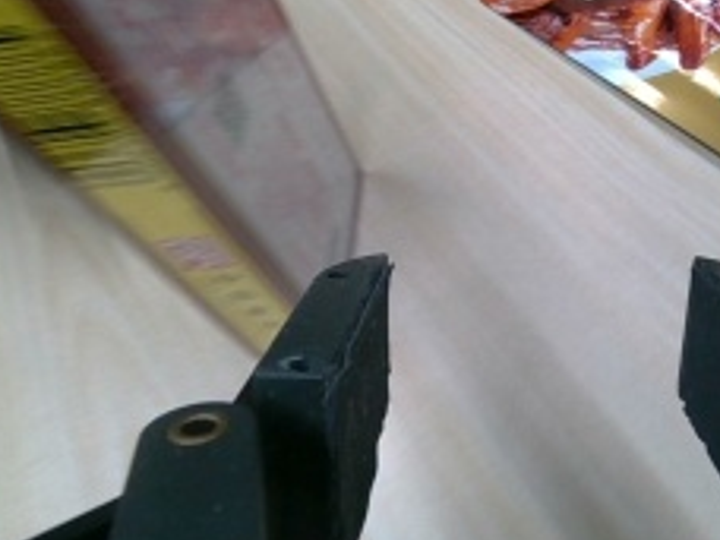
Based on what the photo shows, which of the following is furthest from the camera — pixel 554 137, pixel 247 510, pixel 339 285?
pixel 554 137

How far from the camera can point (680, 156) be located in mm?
178

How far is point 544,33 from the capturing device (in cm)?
21.2

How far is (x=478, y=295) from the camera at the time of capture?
0.176 meters

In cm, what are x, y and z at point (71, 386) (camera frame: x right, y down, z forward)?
(-7.7, 3.2, 20.0)

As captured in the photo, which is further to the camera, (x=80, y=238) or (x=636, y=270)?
(x=80, y=238)

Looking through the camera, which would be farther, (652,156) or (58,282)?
(58,282)

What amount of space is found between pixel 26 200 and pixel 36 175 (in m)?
0.010

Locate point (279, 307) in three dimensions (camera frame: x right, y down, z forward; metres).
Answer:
(-0.017, 0.008, 0.159)

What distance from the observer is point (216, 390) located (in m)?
0.186

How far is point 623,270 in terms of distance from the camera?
0.167 metres

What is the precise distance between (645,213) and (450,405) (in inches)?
2.85

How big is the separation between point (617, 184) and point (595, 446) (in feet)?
0.238

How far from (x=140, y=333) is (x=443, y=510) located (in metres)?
0.099

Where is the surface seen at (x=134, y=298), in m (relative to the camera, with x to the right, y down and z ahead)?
(-0.063, 0.008, 0.209)

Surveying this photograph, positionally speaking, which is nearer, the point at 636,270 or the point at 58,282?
the point at 636,270

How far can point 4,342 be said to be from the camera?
214 mm

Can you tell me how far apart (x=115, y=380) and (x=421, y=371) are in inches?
3.32

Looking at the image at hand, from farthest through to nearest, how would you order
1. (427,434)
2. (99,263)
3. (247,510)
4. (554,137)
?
(99,263), (554,137), (427,434), (247,510)

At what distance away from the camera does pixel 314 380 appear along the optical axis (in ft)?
0.227

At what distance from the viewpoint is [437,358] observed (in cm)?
17.1

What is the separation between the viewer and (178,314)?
20.1 cm
